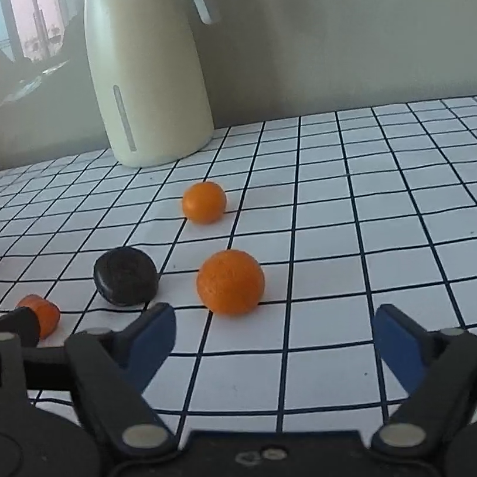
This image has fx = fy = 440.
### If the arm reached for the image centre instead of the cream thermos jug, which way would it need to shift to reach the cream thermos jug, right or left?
left

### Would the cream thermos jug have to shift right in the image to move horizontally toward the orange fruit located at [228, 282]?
yes

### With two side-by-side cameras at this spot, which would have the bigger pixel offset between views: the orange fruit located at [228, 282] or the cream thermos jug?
the orange fruit

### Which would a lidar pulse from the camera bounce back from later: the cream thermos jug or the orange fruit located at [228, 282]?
the cream thermos jug

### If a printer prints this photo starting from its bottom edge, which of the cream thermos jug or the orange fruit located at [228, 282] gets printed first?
the orange fruit

